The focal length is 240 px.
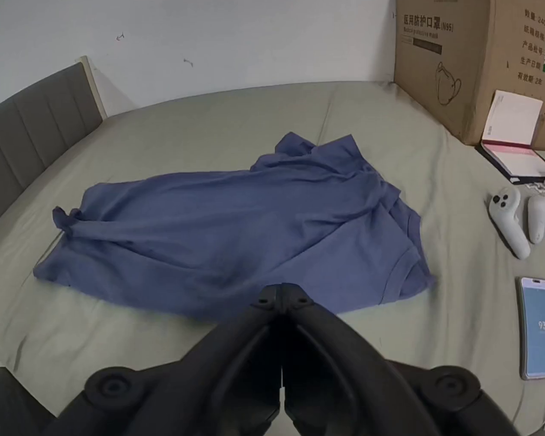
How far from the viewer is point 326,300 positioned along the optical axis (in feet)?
0.860

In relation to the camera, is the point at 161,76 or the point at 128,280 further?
the point at 161,76

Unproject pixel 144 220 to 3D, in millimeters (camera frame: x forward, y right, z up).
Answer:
(396, -227, -10)

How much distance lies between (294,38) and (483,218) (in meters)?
0.932

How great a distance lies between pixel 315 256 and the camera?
0.293 metres

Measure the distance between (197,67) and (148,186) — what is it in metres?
0.755

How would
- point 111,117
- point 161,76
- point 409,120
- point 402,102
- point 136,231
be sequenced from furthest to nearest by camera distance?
point 111,117, point 161,76, point 402,102, point 409,120, point 136,231

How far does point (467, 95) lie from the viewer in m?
0.415

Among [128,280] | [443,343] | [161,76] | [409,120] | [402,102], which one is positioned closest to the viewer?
[443,343]

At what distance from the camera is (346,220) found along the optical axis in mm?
320

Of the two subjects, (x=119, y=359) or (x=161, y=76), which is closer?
(x=119, y=359)

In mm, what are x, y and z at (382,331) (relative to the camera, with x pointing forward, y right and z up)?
(229, 116, -125)

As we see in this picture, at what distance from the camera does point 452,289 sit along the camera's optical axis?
24.2 centimetres

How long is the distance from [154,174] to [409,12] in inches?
39.01

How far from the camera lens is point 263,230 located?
35.3 cm

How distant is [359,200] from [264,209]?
0.149 metres

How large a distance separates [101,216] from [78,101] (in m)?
0.927

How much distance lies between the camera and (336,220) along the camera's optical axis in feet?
1.048

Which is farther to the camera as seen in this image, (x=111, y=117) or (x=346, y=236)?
(x=111, y=117)

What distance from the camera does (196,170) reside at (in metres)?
0.498

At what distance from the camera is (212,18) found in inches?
29.65

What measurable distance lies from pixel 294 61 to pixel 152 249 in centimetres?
92.6

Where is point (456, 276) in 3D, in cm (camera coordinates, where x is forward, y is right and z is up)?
(25.3, 23.6, -8.3)
